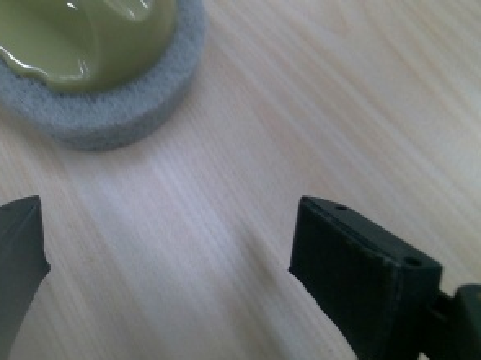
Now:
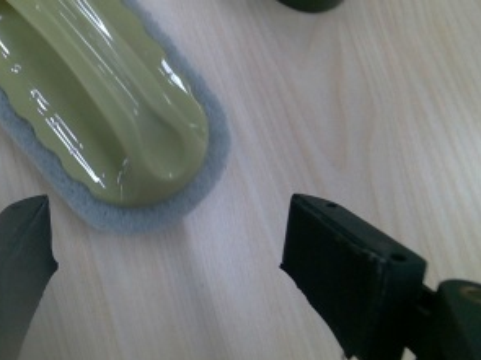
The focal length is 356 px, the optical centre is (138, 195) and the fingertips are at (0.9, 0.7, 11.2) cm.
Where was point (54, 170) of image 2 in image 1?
out of view
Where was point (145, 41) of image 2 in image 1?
out of view
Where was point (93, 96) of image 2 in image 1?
out of view
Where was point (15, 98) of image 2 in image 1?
out of view
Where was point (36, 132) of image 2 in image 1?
out of view
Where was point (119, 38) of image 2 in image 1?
out of view
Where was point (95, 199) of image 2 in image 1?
[55, 93]
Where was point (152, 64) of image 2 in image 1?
out of view
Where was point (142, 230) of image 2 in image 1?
[122, 114]
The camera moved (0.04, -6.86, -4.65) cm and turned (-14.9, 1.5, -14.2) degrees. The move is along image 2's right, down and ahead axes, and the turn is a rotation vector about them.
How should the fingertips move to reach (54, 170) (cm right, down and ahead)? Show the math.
Same point in image 1: out of view, so can't triangulate
Estimated depth ≈ 14.7 cm
Right of the camera = (x − centre x) × depth ÷ focal length = (54 − 138) × 14.7 ÷ 356 = -3.5 cm
Down from the camera = (y − centre y) × depth ÷ focal length = (170 − 195) × 14.7 ÷ 356 = -1.0 cm
From the fingertips = (right, down, depth) − fingertips = (-3.5, -1.0, 14.7) − (0.9, 0.7, 11.2) = (-4.4, -1.7, 3.5) cm
Between the fingers? no
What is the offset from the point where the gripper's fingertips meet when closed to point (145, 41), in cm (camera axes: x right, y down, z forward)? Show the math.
Same point in image 1: out of view, so can't triangulate
Estimated depth ≈ 14.8 cm
Right of the camera = (x − centre x) × depth ÷ focal length = (145 − 138) × 14.8 ÷ 356 = 0.3 cm
Down from the camera = (y − centre y) × depth ÷ focal length = (41 − 195) × 14.8 ÷ 356 = -6.4 cm
From the fingertips = (right, down, depth) − fingertips = (0.3, -6.4, 14.8) − (0.9, 0.7, 11.2) = (-0.6, -7.1, 3.6) cm
Between the fingers? no
